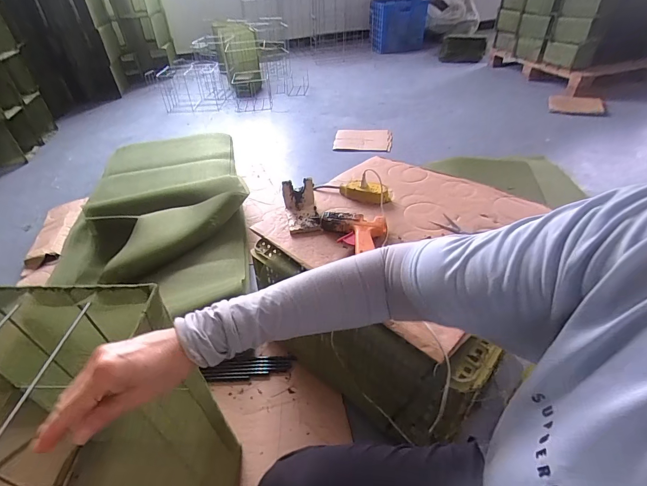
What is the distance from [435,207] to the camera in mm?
930

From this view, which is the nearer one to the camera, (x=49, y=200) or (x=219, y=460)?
(x=219, y=460)

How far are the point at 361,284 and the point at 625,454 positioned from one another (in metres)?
0.22

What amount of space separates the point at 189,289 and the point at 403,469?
2.781 ft

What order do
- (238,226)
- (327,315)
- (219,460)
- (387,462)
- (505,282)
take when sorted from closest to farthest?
(505,282) → (327,315) → (387,462) → (219,460) → (238,226)

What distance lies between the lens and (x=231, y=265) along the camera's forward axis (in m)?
1.19

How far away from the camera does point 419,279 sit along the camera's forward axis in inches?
13.06

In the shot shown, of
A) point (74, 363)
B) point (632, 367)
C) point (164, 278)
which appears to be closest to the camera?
point (632, 367)

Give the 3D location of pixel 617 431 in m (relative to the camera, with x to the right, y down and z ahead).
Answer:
(0.164, 0.106, 0.208)

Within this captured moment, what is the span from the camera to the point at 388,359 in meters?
0.72

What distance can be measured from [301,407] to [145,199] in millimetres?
1045

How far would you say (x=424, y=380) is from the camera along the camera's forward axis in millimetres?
629

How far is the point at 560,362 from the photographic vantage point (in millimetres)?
249

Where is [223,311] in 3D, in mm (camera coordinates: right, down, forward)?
(-101, 69, 337)

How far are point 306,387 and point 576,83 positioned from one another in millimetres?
2529

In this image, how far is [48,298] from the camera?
43.7 cm

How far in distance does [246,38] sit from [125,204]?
5.753 feet

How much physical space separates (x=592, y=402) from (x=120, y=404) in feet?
1.14

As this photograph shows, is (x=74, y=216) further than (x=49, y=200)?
No

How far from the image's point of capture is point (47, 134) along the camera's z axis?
7.172 feet

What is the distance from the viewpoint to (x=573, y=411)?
0.791 feet

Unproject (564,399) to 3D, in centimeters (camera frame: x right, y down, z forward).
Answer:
(16.5, 10.8, 25.3)
